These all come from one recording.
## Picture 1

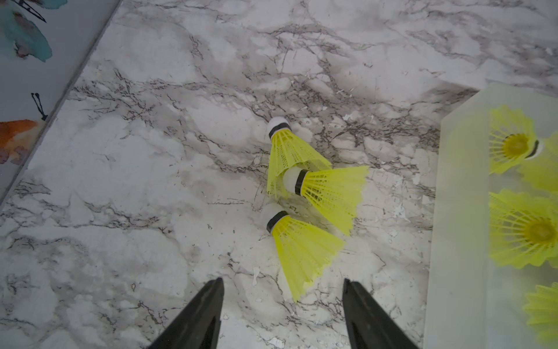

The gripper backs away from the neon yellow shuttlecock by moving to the left.
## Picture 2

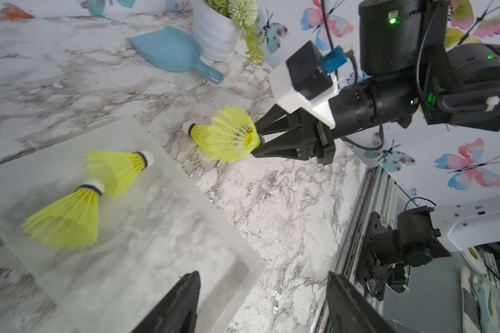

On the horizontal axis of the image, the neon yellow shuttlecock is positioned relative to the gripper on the left.
